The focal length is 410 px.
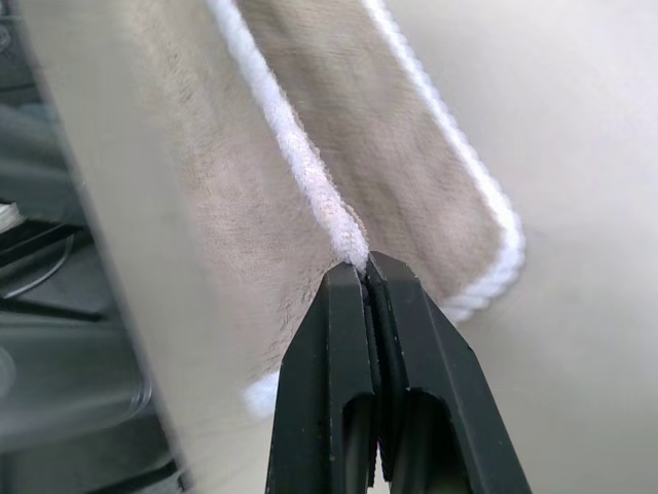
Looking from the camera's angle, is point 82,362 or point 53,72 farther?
point 82,362

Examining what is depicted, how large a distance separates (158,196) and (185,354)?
0.237 feet

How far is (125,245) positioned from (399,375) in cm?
15.6

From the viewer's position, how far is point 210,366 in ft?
0.522

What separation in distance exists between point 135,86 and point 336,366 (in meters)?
0.200

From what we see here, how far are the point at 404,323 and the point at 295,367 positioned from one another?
0.019 meters

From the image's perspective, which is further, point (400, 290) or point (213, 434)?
point (213, 434)

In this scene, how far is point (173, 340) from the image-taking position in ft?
0.540

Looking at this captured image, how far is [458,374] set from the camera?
2.42 inches

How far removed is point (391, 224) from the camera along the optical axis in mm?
138

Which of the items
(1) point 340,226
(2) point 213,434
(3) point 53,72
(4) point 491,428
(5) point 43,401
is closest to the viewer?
(4) point 491,428

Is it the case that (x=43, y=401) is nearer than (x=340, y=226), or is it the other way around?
(x=340, y=226)

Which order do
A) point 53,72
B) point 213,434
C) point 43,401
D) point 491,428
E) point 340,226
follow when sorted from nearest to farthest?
point 491,428
point 340,226
point 213,434
point 53,72
point 43,401

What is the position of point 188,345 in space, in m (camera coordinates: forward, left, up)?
(0.163, 0.054, -0.040)

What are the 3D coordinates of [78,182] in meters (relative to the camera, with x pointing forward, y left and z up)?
(0.192, 0.117, 0.030)

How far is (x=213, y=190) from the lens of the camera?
0.174 meters

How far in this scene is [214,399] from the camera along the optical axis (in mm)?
157

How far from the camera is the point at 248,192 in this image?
0.163 meters

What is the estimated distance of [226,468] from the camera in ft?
0.495

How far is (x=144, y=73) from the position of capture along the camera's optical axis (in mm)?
206

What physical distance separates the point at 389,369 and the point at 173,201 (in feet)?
0.480

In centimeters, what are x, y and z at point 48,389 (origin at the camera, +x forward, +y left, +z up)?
(31.8, 21.8, -11.4)

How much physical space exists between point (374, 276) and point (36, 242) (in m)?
1.021
